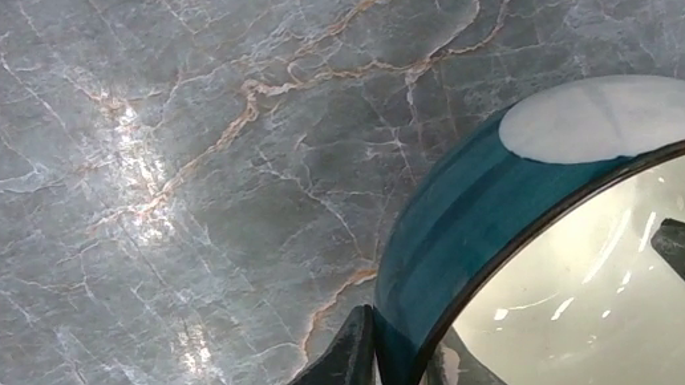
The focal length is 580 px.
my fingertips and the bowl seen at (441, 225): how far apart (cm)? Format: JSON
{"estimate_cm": 4.1}
